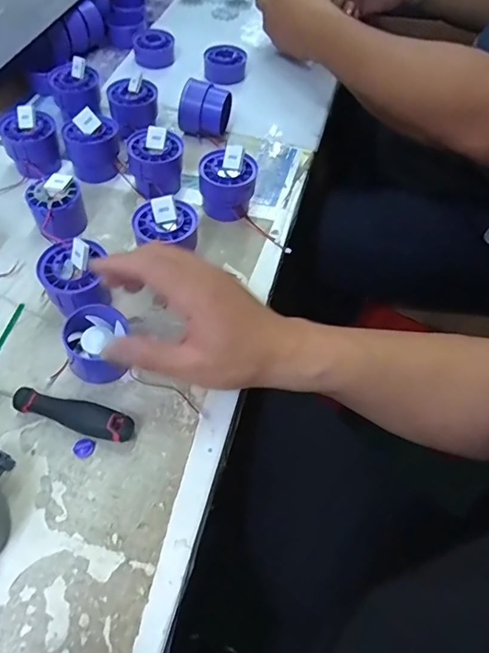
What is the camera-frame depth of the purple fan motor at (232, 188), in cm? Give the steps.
Opposite edges: (228, 146), (228, 222)
Physical span across the line of sight ≈ 7.4 cm
Apparent span = 222 − 146 = 76 px
Focal length ≈ 450 px
Depth = focal length × physical span / apparent span = 450 × 7.4 / 76 = 43.8 cm
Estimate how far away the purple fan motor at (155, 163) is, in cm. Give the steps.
Opposite edges: (151, 126), (151, 198)
Physical span across the line of sight ≈ 7.4 cm
Apparent span = 198 − 126 = 72 px
Depth = focal length × physical span / apparent span = 450 × 7.4 / 72 = 46.2 cm
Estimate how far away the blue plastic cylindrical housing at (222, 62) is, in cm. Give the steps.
Opposite edges: (203, 63), (246, 63)
Physical span across the line of sight ≈ 5.6 cm
Apparent span = 246 − 203 = 43 px
Depth = focal length × physical span / apparent span = 450 × 5.6 / 43 = 58.6 cm
